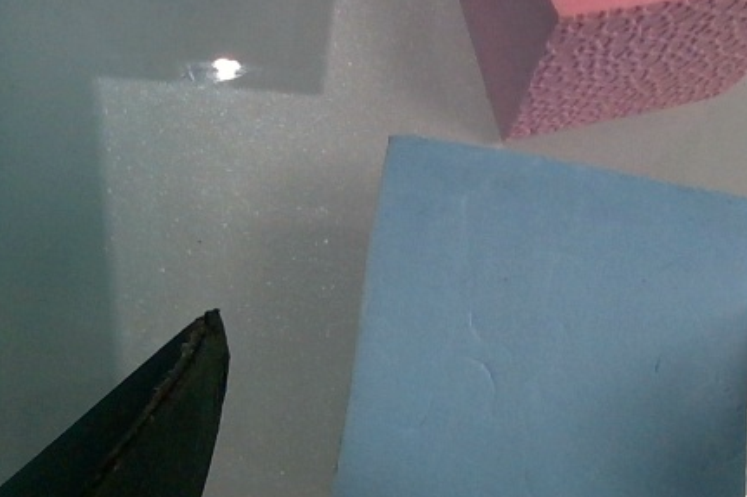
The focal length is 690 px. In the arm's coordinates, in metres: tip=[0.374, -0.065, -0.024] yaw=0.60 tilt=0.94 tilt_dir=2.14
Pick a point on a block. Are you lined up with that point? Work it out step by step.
Block: pixel (541, 359)
Spot straight below the gripper: (488, 303)
Offset right in the picture ≈ 0.007 m
Offset up in the picture ≈ -0.008 m
Picture right, in the arm's axes = (cos(yaw), sin(yaw)) = (cos(0.60), sin(0.60)) = (0.825, 0.565)
Picture up, in the arm's axes = (-sin(yaw), cos(yaw)) = (-0.565, 0.825)
Move = offset right × picture right + offset up × picture up = 0.007 × (0.825, 0.565) + (-0.008) × (-0.565, 0.825) = (0.010, -0.003) m
Target = tip + move = (0.374, -0.065) + (0.010, -0.003) = (0.384, -0.068) m
Length of the move = √(0.010² + (-0.003)²) = 0.010 m
Lined up (within 0.02 m)? 0.010 < 0.02, so yes
